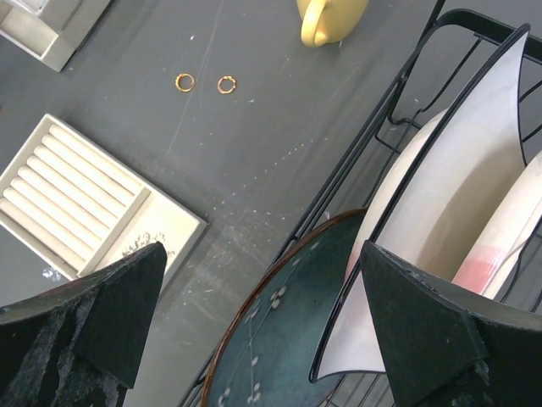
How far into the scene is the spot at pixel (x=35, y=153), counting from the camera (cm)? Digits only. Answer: 39.0
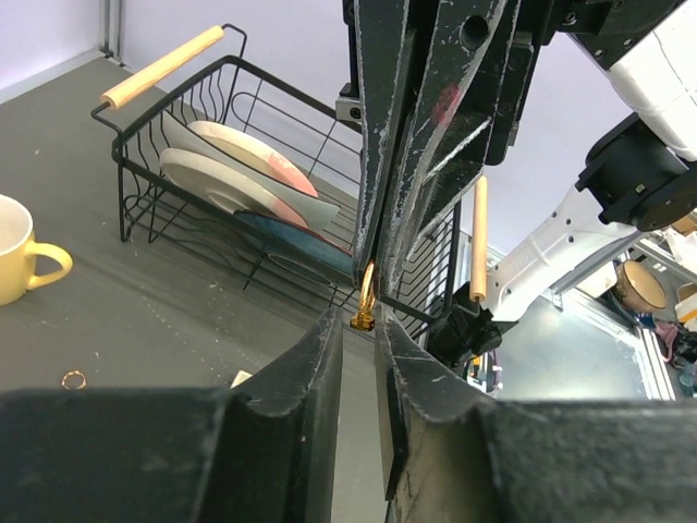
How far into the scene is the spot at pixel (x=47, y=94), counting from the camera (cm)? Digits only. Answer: 64.5
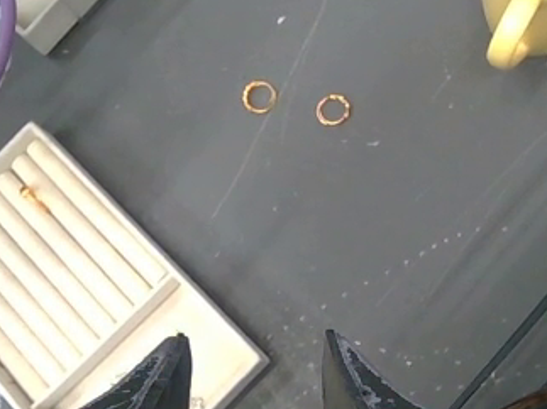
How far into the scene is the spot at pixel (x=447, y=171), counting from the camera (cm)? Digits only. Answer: 42.6
